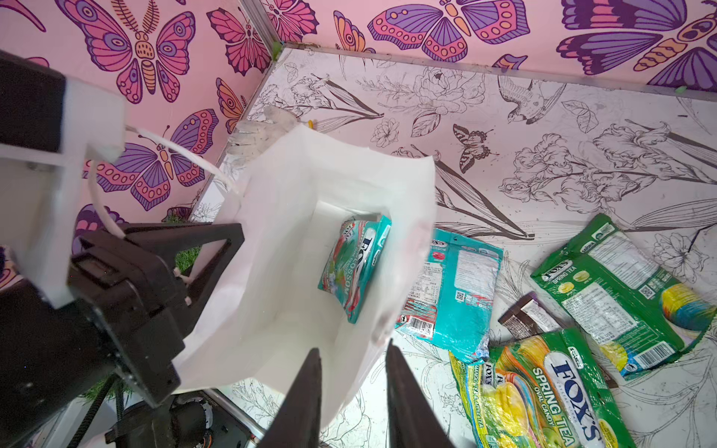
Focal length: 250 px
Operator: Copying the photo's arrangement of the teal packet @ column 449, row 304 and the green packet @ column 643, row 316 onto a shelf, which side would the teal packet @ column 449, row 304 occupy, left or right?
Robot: left
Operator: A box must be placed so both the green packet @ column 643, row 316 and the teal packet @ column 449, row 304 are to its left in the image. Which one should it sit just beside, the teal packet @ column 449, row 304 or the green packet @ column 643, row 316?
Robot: the green packet
